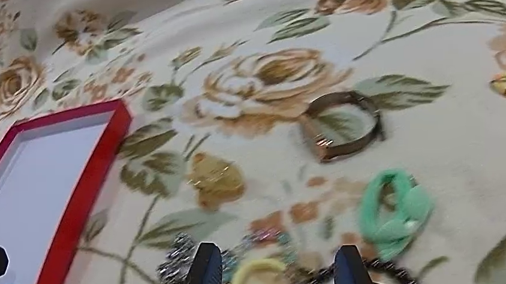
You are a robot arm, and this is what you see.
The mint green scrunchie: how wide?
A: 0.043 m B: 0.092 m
A
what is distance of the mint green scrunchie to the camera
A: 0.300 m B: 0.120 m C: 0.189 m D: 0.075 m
C
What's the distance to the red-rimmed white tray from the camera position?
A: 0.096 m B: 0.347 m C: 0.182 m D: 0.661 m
B
